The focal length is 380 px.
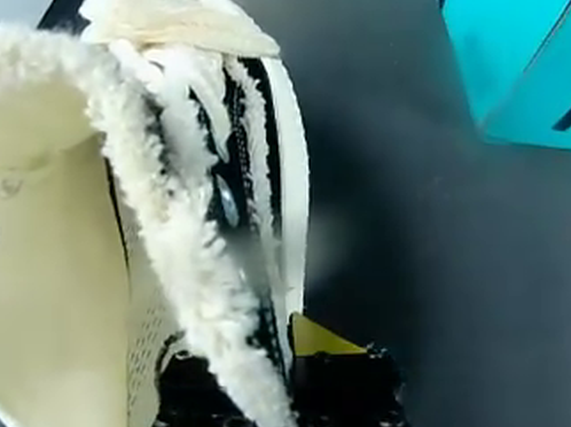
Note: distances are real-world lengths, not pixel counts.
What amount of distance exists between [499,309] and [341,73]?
0.186m

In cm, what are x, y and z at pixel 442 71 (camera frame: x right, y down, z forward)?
(11.7, -10.3, 24.4)

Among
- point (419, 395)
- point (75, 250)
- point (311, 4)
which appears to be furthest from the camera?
point (311, 4)

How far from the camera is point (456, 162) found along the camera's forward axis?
221mm

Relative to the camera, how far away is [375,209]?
0.696 ft

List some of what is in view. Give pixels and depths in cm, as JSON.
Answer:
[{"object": "shoe", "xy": [54, 261], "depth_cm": 11.7}]

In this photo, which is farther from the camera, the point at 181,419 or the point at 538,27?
the point at 538,27

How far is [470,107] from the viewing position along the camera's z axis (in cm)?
23.1

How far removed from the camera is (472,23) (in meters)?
0.208

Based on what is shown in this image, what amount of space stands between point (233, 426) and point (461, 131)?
22.7 centimetres

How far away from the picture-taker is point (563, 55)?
0.137 meters

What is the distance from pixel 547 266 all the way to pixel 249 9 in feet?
0.956

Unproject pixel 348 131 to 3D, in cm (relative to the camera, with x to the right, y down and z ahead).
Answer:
(4.0, -5.1, 22.9)

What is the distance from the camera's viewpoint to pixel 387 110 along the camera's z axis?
234mm

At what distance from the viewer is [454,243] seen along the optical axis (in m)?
0.204

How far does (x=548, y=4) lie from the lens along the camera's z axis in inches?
4.84

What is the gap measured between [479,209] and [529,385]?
0.384ft

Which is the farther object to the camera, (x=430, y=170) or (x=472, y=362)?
(x=430, y=170)
